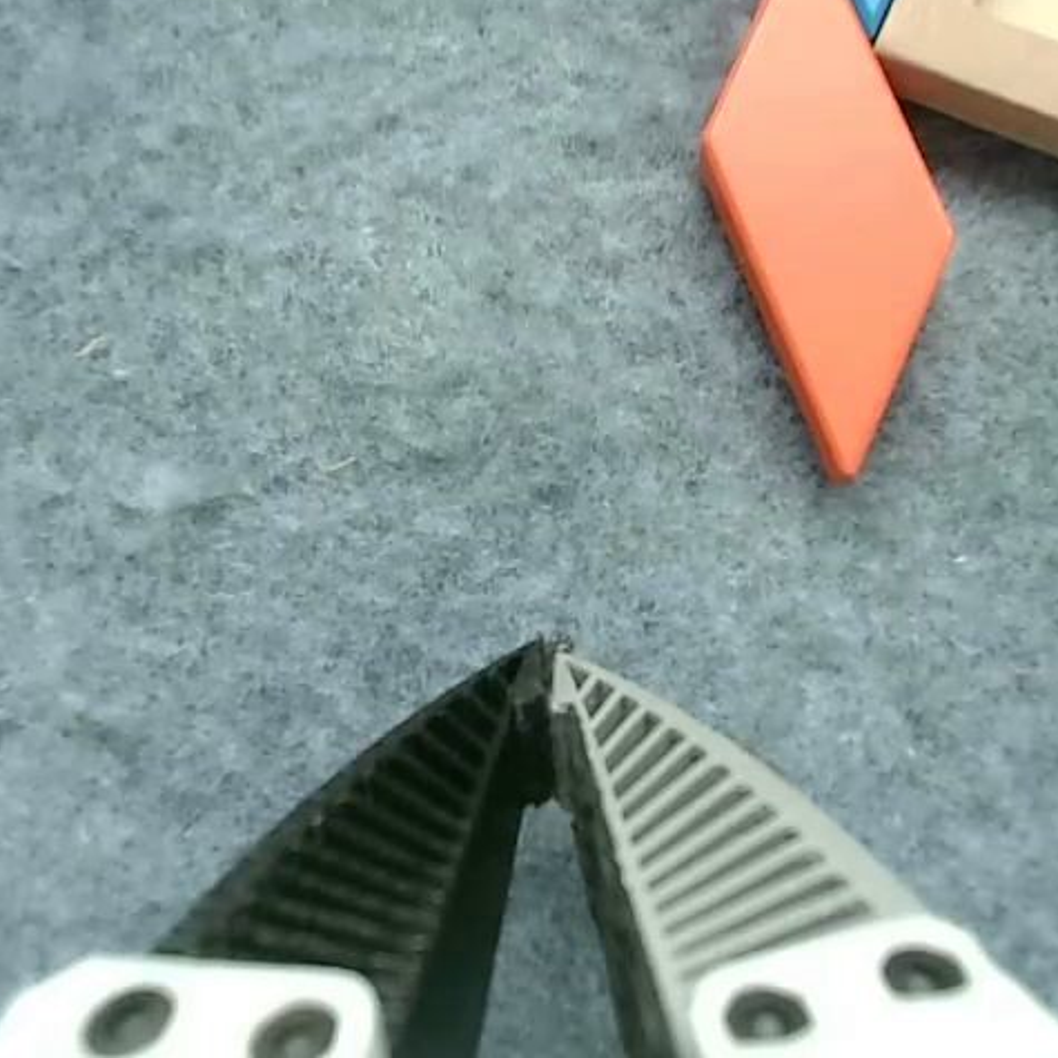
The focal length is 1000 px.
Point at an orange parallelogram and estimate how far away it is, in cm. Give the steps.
Position in the image: (816, 172)
Edge pixels: (742, 263), (933, 182)
Span in pixels = √((933 - 742)² + (263 - 182)²) = 207 px
Real span ≈ 2.6 cm
Distance = focal length × real span / span in pixels = 1000 × 2.6 / 207 = 12.6 cm
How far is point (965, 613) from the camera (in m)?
0.131
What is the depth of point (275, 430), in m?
0.139
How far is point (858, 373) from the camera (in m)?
0.127
